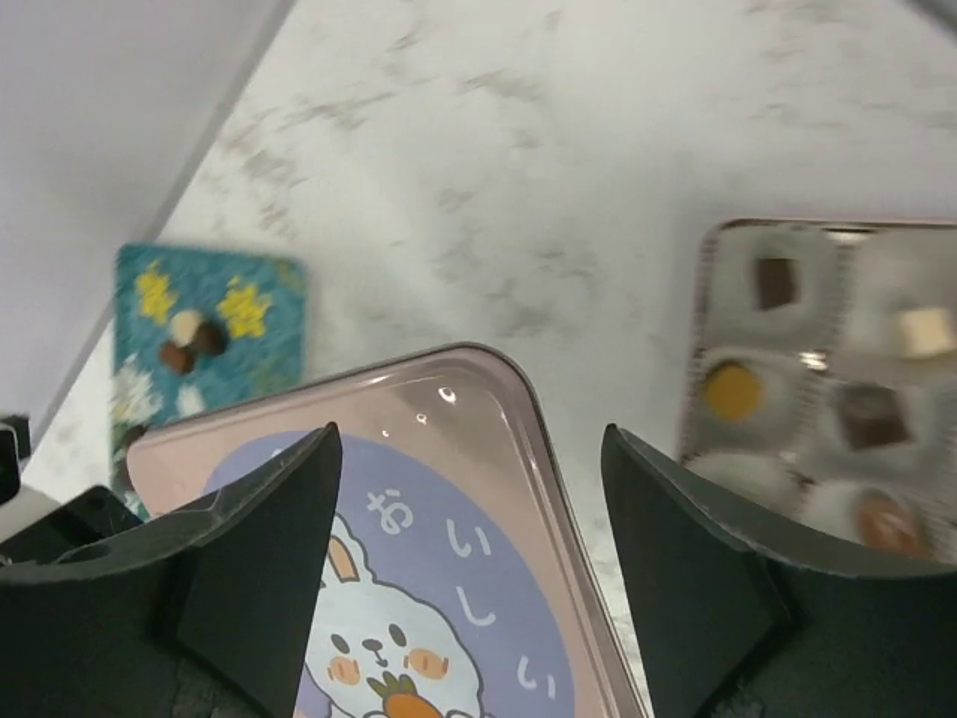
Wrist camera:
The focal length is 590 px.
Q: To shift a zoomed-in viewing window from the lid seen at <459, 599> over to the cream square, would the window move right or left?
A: right
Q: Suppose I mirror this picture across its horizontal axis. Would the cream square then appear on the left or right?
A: right
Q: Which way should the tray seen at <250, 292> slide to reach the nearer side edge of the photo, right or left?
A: left
